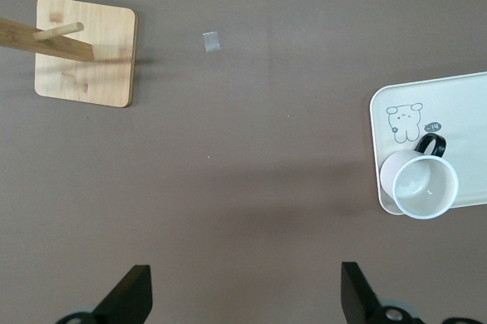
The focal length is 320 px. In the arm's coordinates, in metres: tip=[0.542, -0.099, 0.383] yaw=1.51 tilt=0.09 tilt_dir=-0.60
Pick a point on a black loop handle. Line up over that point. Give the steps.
Black loop handle: pixel (429, 137)
Spot straight below the gripper: (273, 147)
Gap right in the image ≈ 0.248 m
Gap up in the image ≈ 0.017 m
Image right, in the arm's axes = (cos(yaw), sin(yaw)) = (cos(1.51), sin(1.51)) = (0.061, 0.998)
Image up, in the arm's axes = (-sin(yaw), cos(yaw)) = (-0.998, 0.061)
Move = gap right * image right + gap up * image up = 0.248 * (0.061, 0.998) + 0.017 * (-0.998, 0.061) = (-0.002, 0.249) m
New position = tip + move = (0.542, -0.099) + (-0.002, 0.249) = (0.540, 0.150) m
Distance to move = sqrt((-0.002)^2 + 0.249^2) = 0.249 m
Lined up before the move (within 0.02 m)? 0.249 >= 0.02, so no
